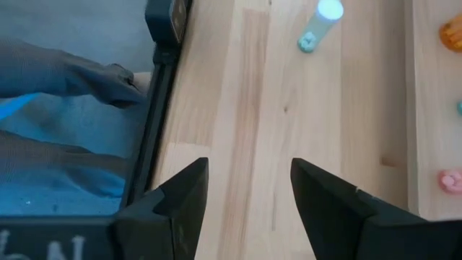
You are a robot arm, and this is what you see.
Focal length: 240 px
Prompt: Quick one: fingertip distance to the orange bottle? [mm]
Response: approximately 288 millimetres

